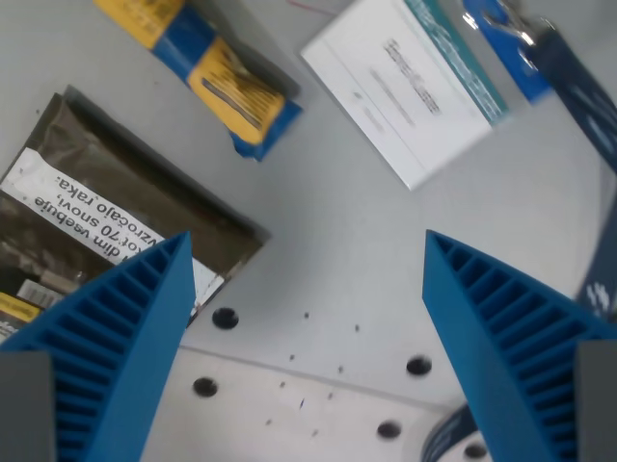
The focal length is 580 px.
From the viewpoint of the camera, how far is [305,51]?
1.047ft

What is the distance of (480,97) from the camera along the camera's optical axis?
1.080 feet

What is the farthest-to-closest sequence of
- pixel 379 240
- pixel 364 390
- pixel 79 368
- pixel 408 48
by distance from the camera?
pixel 364 390
pixel 379 240
pixel 408 48
pixel 79 368

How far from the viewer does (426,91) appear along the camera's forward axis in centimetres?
32.8

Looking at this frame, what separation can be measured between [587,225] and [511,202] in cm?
5.2

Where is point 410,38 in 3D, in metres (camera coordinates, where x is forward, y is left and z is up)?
(0.315, -0.053, 0.107)

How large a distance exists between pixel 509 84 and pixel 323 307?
179mm

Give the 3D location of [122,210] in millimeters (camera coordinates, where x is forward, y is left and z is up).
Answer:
(352, 113, 16)

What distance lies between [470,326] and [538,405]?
25 millimetres

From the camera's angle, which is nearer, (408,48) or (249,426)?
(408,48)

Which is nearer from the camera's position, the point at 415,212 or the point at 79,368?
the point at 79,368

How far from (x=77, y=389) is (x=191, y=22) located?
0.23m

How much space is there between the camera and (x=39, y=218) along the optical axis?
354 mm

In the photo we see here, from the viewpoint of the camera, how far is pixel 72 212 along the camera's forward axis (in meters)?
0.35

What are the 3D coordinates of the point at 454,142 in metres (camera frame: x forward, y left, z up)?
(0.341, -0.083, 0.055)

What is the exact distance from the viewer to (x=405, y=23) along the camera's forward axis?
313 millimetres

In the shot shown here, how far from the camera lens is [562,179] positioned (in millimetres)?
351

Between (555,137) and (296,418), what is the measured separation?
0.852 ft

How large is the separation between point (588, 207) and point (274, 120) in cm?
20.0

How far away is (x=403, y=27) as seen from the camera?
0.31m

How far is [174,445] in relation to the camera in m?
0.44

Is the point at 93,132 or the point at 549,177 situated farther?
the point at 549,177

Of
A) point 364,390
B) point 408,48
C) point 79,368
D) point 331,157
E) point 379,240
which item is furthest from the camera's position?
point 364,390
